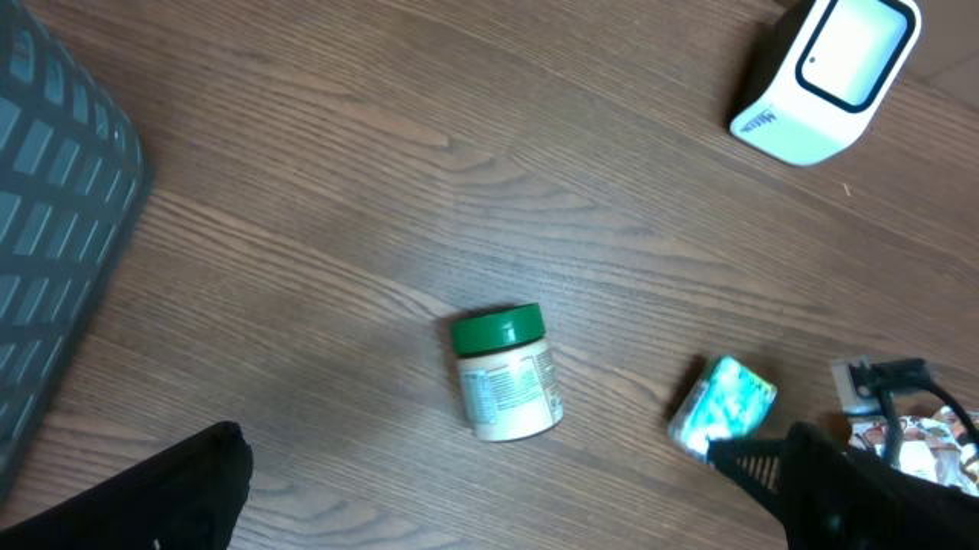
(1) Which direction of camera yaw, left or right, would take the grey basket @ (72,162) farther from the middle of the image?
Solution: Right.
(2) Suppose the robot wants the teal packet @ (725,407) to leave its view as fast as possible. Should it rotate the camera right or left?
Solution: Left.
